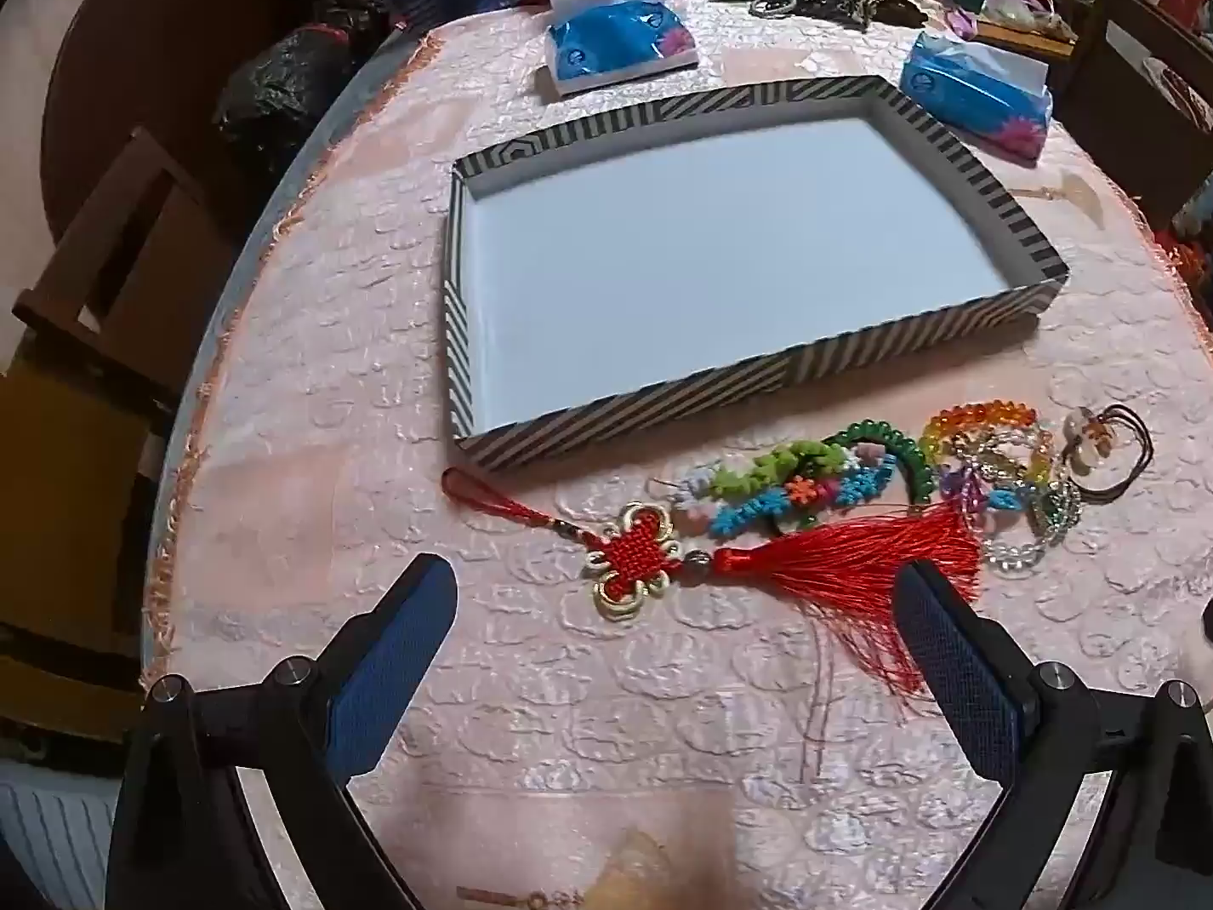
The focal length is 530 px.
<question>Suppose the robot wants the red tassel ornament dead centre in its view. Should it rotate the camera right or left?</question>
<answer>Right</answer>
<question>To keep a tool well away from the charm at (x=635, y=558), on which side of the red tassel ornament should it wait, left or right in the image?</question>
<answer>Right</answer>
